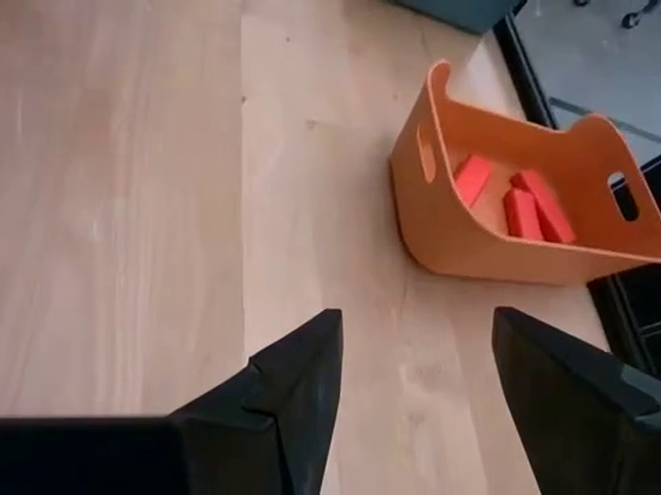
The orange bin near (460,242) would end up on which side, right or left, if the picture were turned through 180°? Left.
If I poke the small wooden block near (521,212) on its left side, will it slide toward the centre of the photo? No.
